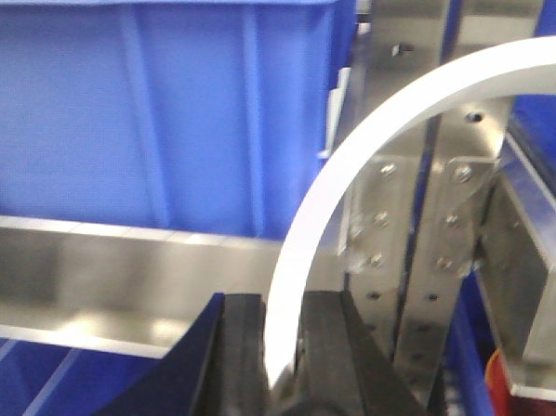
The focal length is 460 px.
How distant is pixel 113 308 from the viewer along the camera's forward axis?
0.343m

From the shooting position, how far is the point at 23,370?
818 millimetres

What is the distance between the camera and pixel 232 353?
0.095 m

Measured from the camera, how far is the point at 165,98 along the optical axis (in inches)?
10.77

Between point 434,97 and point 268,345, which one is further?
point 434,97

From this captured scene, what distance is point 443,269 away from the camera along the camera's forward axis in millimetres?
416

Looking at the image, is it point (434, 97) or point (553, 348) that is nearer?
point (434, 97)

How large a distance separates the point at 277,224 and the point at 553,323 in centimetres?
18.0

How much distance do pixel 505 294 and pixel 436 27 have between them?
0.639ft

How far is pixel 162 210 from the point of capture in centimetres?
31.1

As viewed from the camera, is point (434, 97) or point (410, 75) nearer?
point (434, 97)

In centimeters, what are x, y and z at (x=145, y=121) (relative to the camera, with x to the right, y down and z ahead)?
(-8.1, -5.3, 27.8)

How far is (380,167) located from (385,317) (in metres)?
0.171

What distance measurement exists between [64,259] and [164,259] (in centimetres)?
7.4

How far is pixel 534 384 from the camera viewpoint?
307 millimetres

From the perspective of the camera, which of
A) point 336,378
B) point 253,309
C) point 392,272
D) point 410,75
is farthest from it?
point 392,272

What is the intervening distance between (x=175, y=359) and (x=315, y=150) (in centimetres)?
22.6

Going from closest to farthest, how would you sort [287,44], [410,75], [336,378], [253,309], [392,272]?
1. [336,378]
2. [253,309]
3. [287,44]
4. [410,75]
5. [392,272]

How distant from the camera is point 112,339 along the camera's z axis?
0.335m

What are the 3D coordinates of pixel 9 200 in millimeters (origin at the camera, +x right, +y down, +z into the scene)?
(-192, -6, 330)

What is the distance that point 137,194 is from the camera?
12.29 inches

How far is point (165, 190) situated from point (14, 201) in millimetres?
117

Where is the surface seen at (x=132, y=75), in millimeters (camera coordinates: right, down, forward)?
(-85, -77, 266)
